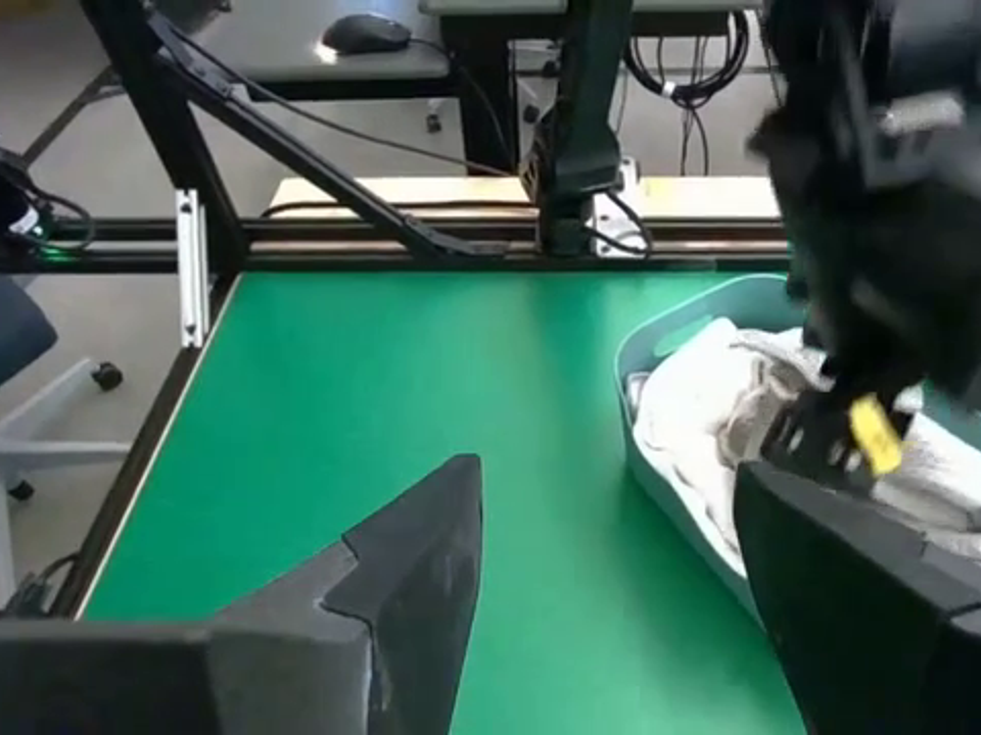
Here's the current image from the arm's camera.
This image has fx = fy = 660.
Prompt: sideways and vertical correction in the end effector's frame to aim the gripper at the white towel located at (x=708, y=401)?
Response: right: 0.097m / down: 0.122m

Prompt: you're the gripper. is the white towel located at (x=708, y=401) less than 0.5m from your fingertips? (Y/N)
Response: Y

